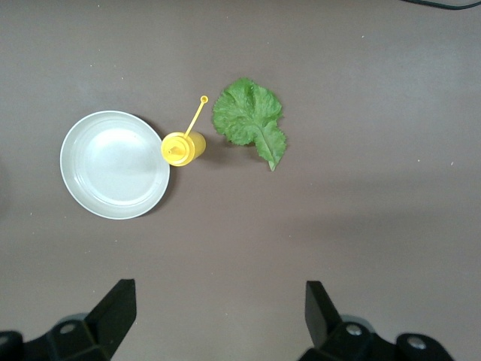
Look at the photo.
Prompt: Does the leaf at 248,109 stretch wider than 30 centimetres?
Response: no

